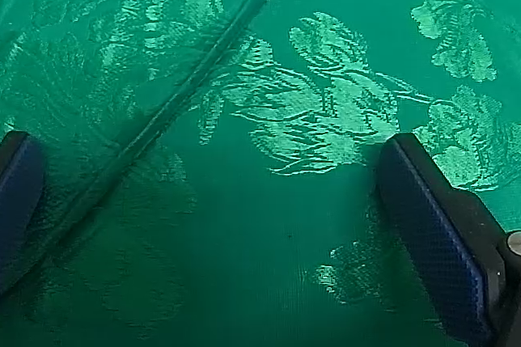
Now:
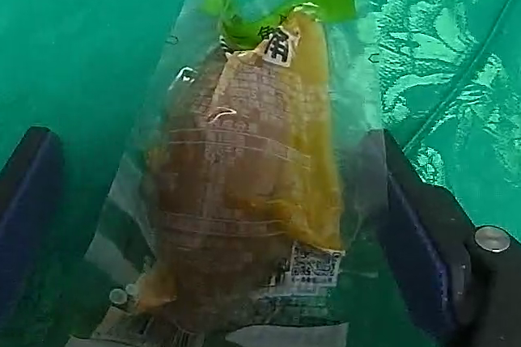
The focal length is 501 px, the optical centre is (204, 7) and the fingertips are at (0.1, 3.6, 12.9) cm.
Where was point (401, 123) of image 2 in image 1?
[127, 123]
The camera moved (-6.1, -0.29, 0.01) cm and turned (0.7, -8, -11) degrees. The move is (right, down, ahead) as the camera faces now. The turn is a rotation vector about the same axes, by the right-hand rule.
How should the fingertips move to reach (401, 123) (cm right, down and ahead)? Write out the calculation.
Match in image 1: (127, 123)
Lens distortion: too large to triangulate
Depth ≈ 12.9 cm
Right of the camera ≈ 5.5 cm
Down from the camera ≈ 3.2 cm
From the fingertips = (right, down, depth) - fingertips = (5.5, 3.2, 12.9) - (0.1, 3.6, 12.9) = (5.4, -0.4, 0.0) cm
Between the fingers? no
